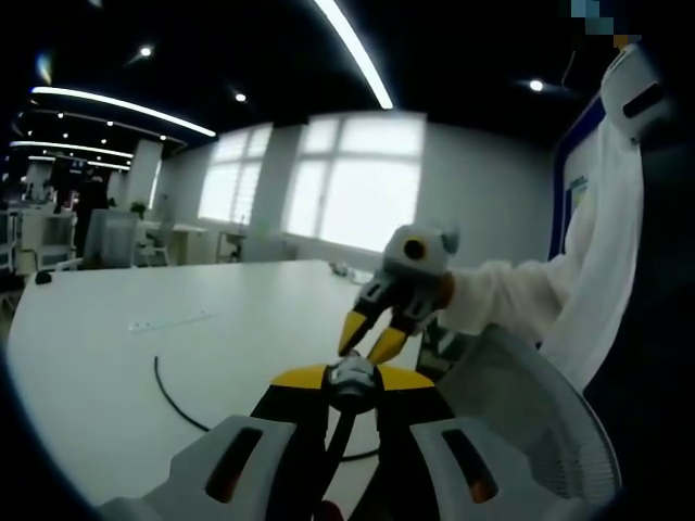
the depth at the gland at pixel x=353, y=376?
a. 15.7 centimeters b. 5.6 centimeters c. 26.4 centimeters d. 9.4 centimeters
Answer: d. 9.4 centimeters
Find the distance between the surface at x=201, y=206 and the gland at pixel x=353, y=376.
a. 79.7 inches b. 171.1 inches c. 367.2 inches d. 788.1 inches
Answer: b. 171.1 inches
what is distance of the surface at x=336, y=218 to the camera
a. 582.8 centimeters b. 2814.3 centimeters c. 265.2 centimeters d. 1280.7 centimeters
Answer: c. 265.2 centimeters
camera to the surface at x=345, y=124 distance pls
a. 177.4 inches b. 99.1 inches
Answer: b. 99.1 inches
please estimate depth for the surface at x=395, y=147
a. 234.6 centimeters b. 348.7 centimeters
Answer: a. 234.6 centimeters
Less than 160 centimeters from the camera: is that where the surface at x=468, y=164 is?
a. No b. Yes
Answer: a. No
